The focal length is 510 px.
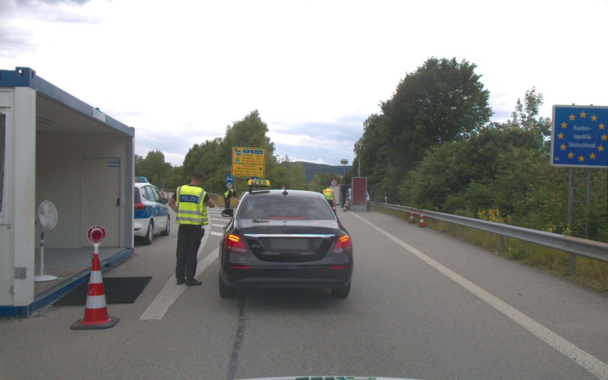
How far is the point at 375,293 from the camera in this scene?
7634 millimetres

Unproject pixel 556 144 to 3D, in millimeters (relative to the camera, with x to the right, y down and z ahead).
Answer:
(6345, -1031, 13099)

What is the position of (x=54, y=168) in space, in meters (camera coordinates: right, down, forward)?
(-5.79, -0.39, 11.63)

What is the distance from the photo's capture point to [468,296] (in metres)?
7.58

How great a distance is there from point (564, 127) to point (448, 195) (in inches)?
409

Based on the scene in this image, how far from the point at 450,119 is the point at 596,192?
2598 centimetres

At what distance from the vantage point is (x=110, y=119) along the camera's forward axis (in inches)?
380

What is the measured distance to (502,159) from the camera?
23.0 metres

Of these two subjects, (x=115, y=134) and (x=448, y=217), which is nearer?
(x=115, y=134)

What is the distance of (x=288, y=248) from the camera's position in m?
6.33

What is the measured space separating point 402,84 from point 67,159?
3341 cm

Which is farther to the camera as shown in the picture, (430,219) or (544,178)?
(430,219)

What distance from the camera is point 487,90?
4374 centimetres

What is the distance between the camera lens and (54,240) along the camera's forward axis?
1163 centimetres

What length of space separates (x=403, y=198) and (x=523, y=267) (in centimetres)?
2644

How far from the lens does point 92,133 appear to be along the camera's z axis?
11.4 metres

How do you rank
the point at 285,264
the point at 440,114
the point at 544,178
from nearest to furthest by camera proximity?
the point at 285,264, the point at 544,178, the point at 440,114

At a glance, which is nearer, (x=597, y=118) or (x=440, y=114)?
(x=597, y=118)

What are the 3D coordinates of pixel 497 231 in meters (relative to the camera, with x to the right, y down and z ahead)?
(5.14, 1.14, 13.97)

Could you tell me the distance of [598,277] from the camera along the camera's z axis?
931 cm

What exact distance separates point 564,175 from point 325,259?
12636mm

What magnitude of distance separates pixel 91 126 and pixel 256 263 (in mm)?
7392

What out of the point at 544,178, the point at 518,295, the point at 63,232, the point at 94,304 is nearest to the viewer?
the point at 94,304
